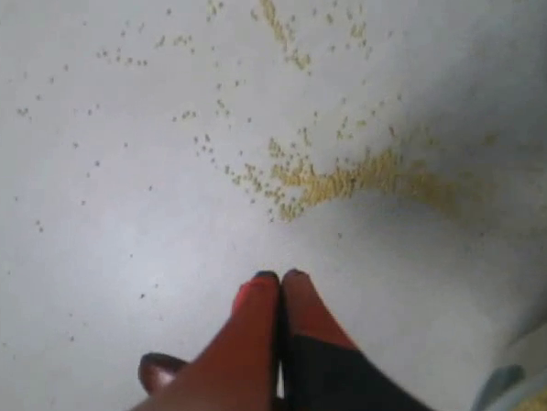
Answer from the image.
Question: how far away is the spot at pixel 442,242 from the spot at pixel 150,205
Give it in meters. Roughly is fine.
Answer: 0.11 meters

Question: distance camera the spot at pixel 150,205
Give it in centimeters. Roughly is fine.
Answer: 18 centimeters

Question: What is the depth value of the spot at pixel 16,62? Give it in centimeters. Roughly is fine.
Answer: 18 centimeters

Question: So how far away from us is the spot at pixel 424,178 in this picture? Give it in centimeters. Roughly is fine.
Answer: 15 centimeters

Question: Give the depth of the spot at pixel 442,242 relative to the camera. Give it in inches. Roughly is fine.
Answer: 6 inches

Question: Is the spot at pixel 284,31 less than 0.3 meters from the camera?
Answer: Yes

